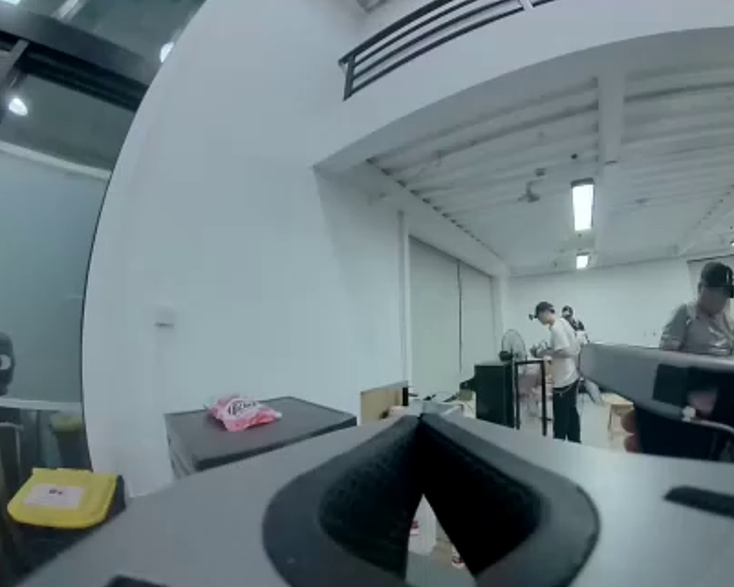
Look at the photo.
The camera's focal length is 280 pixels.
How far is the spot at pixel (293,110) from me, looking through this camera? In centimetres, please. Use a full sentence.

The range from the camera to the spot at pixel (293,110) is 183.3 cm.

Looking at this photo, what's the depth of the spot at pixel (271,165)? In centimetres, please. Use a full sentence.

The spot at pixel (271,165) has a depth from the camera of 169.8 cm.

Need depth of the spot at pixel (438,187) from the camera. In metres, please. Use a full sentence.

Measured from the camera, the spot at pixel (438,187) is 2.659 m away.

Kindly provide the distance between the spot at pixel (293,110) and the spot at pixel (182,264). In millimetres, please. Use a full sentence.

The direct distance between the spot at pixel (293,110) and the spot at pixel (182,264) works out to 1381 mm.

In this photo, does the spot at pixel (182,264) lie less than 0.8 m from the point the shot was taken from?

nope

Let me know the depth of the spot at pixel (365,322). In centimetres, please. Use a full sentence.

Along the camera's viewing axis, the spot at pixel (365,322) is 225.1 cm out.

